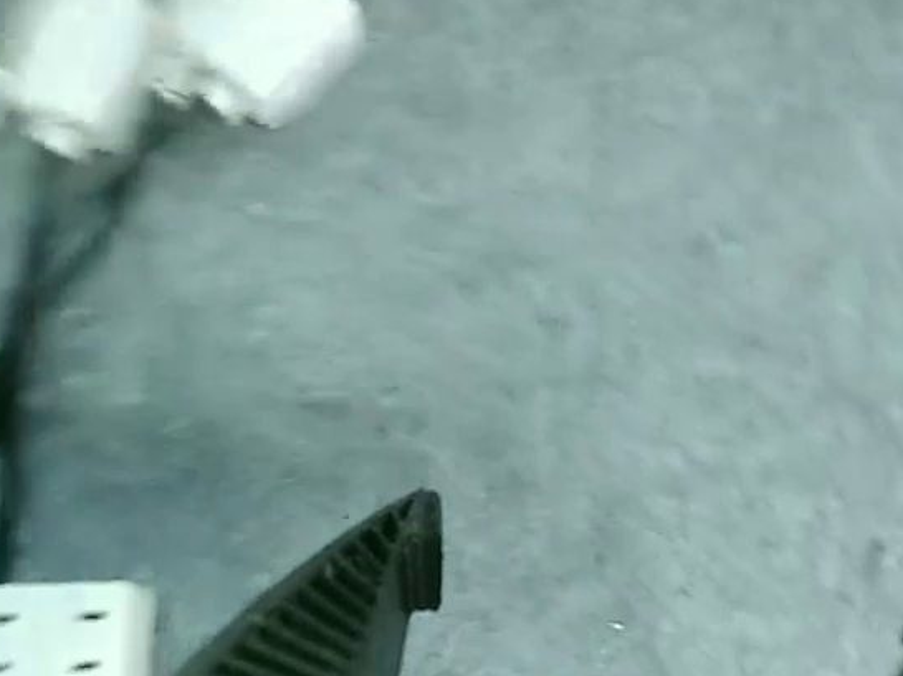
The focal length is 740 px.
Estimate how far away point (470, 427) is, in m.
0.225
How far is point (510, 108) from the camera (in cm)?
25.3
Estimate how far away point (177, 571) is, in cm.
21.1
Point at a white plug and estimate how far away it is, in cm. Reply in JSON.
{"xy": [258, 42], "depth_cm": 23.2}
